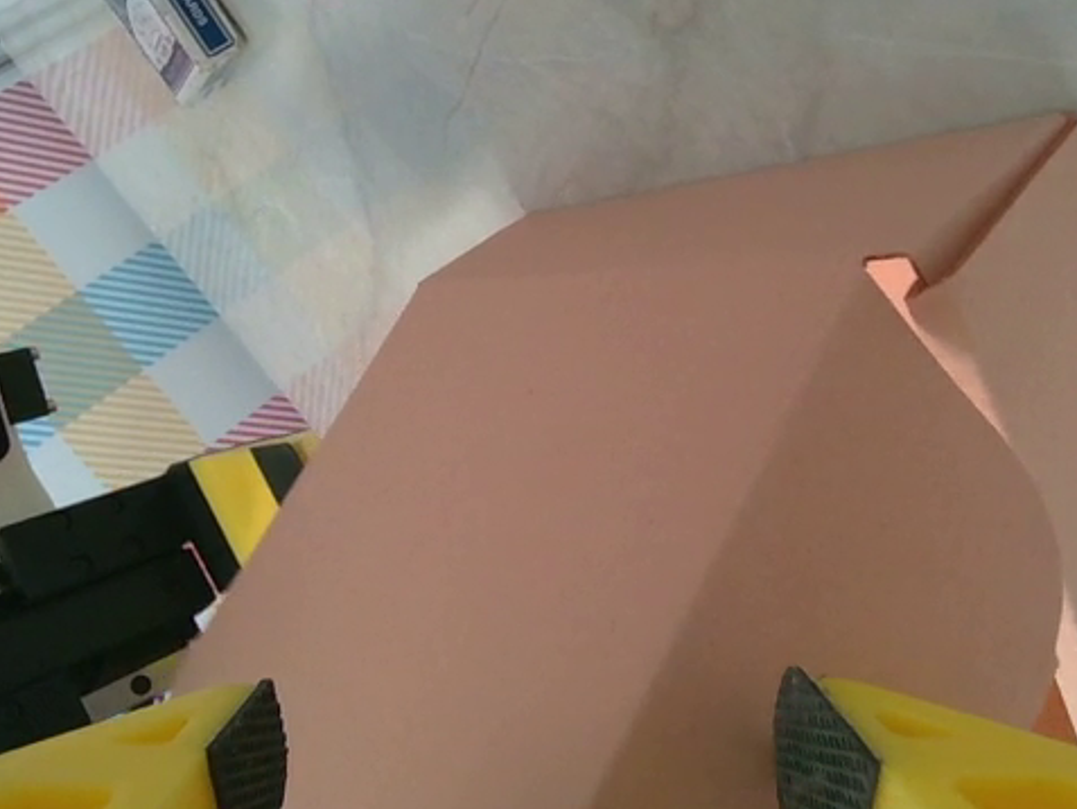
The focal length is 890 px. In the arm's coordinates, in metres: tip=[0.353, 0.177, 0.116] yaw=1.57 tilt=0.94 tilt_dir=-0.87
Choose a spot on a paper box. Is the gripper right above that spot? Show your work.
Paper box: at (651, 462)
Spot straight below the gripper: (676, 577)
Gap right in the picture: about -0.014 m
Gap up in the picture: about -0.009 m (measured in the arm's xy plane; from this camera angle, the point appears above the landing spot)
Picture right, in the arm's axes = (cos(yaw), sin(yaw)) = (cos(1.57), sin(1.57)) = (0.001, 1.000)
Picture up, in the arm's axes = (-sin(yaw), cos(yaw)) = (-1.000, 0.001)
Move = gap right * picture right + gap up * picture up = -0.014 * (0.001, 1.000) + (-0.009) * (-1.000, 0.001) = (0.009, -0.014) m
Goal = tip + move = (0.353, 0.177) + (0.009, -0.014) = (0.362, 0.163) m
Distance to move = sqrt(0.009^2 + (-0.014)^2) = 0.017 m
Lined up (within 0.02 m)? 0.017 < 0.02, so yes
